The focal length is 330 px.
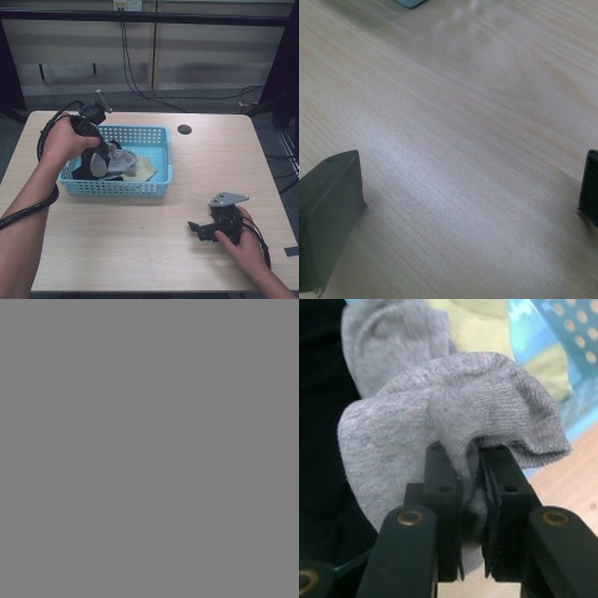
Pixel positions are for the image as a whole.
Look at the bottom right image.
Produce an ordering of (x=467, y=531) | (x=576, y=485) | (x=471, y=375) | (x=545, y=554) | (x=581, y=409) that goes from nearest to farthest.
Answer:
(x=545, y=554)
(x=467, y=531)
(x=471, y=375)
(x=581, y=409)
(x=576, y=485)

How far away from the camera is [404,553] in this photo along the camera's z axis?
62mm

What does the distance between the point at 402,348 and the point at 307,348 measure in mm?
66

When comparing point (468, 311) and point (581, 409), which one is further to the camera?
point (468, 311)

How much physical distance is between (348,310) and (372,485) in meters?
0.145

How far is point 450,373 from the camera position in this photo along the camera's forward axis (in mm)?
125

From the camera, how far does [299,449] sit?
0.224 metres

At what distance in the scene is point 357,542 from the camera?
0.744 ft

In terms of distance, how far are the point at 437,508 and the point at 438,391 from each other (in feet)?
0.162

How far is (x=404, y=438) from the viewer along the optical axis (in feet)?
0.373

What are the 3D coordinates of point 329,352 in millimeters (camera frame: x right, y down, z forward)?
(-83, -67, 225)

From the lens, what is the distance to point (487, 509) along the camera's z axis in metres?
0.093

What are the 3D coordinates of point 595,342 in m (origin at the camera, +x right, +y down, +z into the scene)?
(0.109, -0.079, 0.247)

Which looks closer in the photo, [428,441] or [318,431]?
[428,441]

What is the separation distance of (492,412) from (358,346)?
0.473 feet

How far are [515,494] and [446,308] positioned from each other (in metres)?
0.215

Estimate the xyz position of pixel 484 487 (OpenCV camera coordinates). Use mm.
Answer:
(10, 11, 97)

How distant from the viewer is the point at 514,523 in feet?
0.265

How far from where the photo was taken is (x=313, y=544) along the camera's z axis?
221 mm

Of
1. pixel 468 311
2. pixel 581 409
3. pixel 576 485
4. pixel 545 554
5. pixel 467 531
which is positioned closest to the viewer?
pixel 545 554

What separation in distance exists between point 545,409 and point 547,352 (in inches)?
6.50

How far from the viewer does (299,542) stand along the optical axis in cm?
21.7
